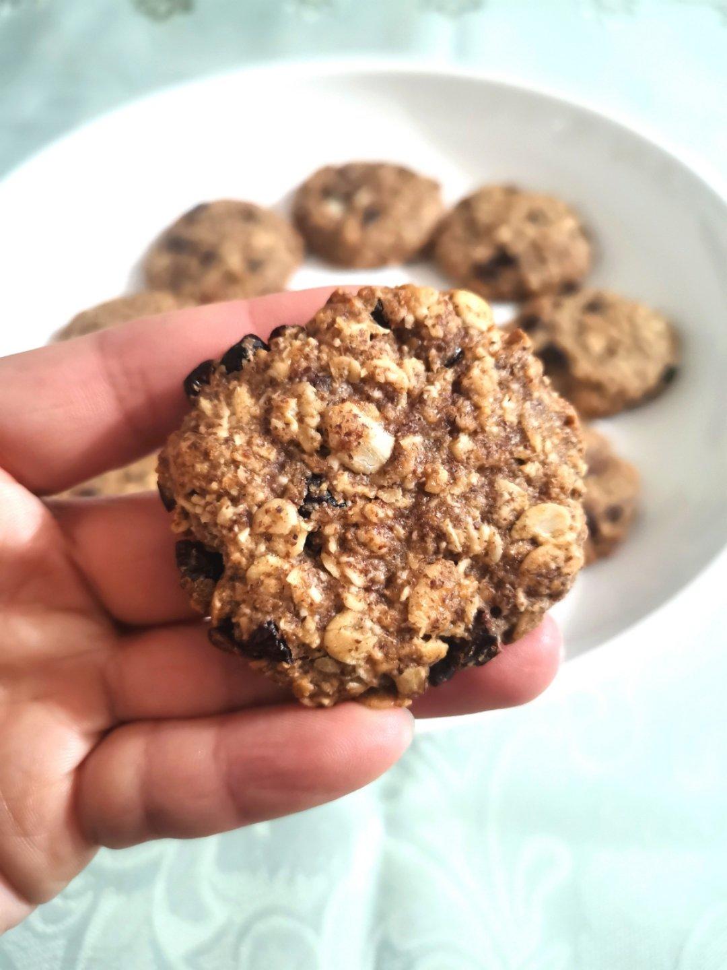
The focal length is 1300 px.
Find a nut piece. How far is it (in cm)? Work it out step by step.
Pixel: (358, 436)
Opposite edges: (332, 407), (381, 465)
Apparent span = √((381 − 332)² + (465 − 407)²) = 76 px
Real span ≈ 1.2 cm
Distance = focal length × real span ÷ apparent span = 1300 × 1.2 ÷ 76 = 20.5 cm
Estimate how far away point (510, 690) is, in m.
0.224
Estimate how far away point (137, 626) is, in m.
0.237
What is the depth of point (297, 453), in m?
0.205
